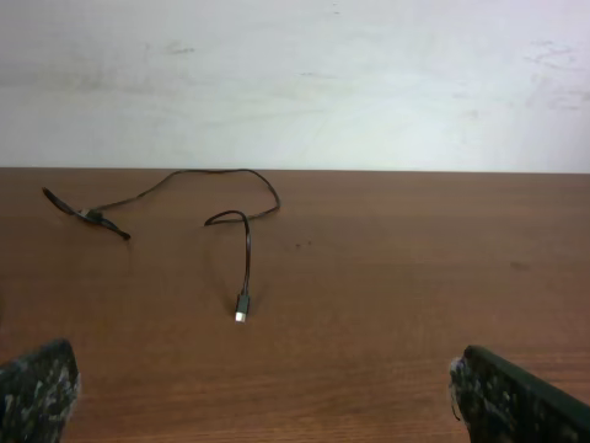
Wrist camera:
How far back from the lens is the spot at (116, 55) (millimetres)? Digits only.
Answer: 515
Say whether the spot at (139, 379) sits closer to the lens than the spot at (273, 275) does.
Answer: Yes.
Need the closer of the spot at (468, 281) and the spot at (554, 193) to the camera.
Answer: spot at (468, 281)
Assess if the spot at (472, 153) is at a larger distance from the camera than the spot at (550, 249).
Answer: Yes.
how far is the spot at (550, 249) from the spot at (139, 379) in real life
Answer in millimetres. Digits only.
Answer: 474
